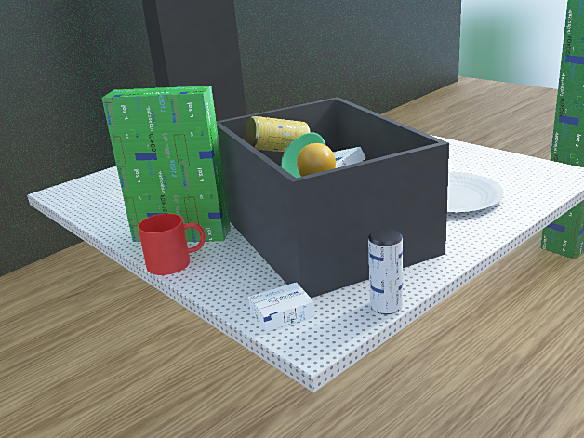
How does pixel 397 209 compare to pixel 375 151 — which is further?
pixel 375 151

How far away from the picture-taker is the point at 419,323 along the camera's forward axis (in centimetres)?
245.0

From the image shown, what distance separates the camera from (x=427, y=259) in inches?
45.06

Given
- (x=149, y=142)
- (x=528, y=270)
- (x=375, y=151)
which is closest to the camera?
(x=149, y=142)

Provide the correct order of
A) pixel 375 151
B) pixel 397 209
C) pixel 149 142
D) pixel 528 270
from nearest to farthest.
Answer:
pixel 397 209, pixel 149 142, pixel 375 151, pixel 528 270

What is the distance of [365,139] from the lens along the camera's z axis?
4.286 feet

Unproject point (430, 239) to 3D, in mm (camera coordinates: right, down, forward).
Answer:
(253, 37, 1128)

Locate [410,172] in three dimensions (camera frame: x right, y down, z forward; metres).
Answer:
(0.202, -0.079, 1.052)

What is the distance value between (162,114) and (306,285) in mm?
432

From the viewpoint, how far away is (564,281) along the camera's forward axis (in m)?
2.638

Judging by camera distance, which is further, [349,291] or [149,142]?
[149,142]

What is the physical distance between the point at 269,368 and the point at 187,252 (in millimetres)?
1189

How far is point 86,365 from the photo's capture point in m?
2.371

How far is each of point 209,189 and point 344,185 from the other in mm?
336

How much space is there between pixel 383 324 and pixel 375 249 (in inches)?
4.85

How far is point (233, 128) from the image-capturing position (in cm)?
130.5

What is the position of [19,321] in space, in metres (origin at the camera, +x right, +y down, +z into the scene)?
(-1.184, 0.445, 2.689)

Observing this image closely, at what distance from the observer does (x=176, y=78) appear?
2853 mm

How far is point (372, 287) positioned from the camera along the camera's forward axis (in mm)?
989

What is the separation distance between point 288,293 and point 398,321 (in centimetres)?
18.4

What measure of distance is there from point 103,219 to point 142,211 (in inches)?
7.93

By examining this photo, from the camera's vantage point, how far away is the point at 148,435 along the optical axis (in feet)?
6.611
